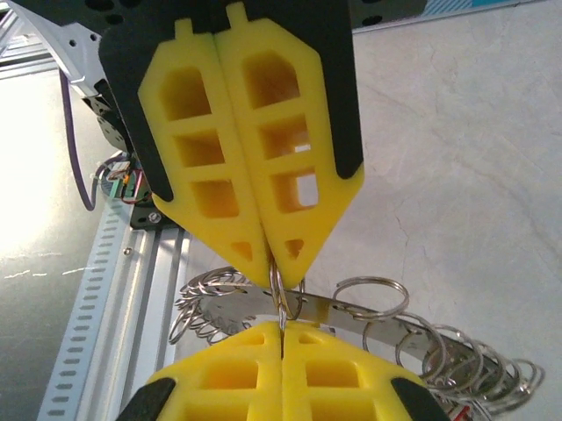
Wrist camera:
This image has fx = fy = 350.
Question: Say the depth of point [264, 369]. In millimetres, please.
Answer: The depth is 67 mm.

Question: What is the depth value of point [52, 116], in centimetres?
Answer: Maybe 58.3 cm.

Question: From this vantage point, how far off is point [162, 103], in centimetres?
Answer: 7.2 cm or so.

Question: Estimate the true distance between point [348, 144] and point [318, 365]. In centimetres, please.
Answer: The distance is about 4.6 cm.

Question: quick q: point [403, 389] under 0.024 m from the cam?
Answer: nope

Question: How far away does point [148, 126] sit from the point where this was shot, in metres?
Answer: I'd say 0.075 m.

